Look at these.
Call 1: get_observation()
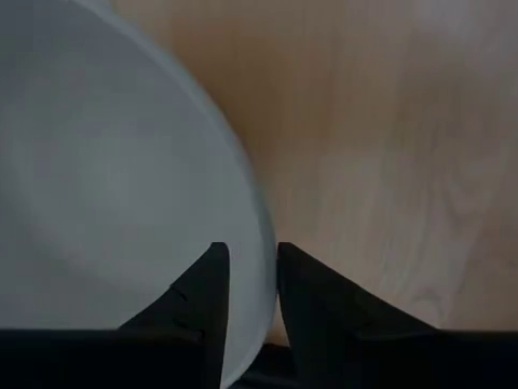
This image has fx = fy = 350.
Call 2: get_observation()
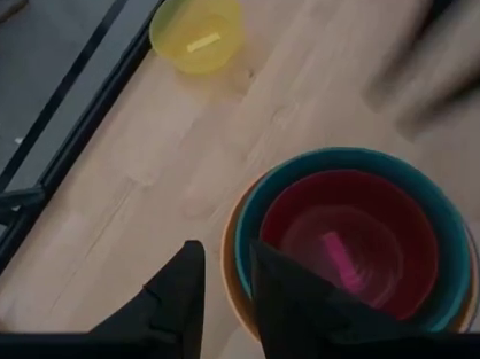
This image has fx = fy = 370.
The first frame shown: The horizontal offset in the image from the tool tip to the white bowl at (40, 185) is 10.3 cm left.
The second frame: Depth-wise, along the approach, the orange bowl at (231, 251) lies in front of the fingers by 15.2 cm.
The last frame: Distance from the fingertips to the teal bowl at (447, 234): 21.3 cm.
